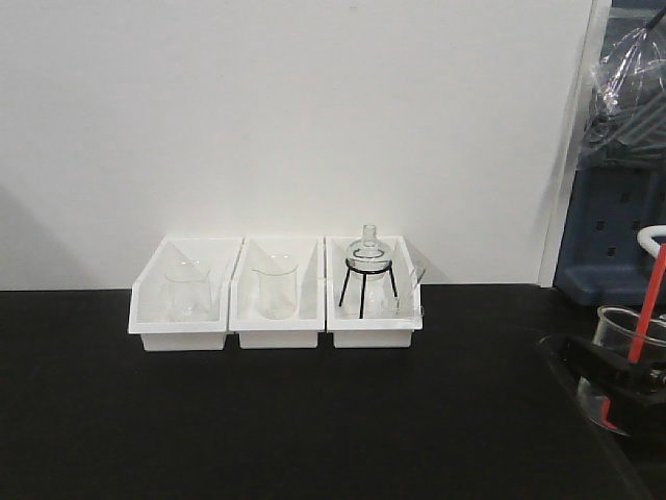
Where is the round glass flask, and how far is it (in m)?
(367, 263), 0.894 m
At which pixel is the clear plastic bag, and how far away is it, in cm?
(625, 125), 85.1 cm
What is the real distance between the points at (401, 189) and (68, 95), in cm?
61.8
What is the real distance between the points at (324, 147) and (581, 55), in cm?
47.0
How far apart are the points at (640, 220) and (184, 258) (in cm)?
88.7
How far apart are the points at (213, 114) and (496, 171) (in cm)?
53.4
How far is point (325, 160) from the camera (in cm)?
95.2
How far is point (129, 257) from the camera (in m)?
1.03
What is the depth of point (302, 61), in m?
0.88
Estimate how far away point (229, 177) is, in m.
0.96
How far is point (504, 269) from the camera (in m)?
1.05
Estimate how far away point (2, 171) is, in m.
0.94
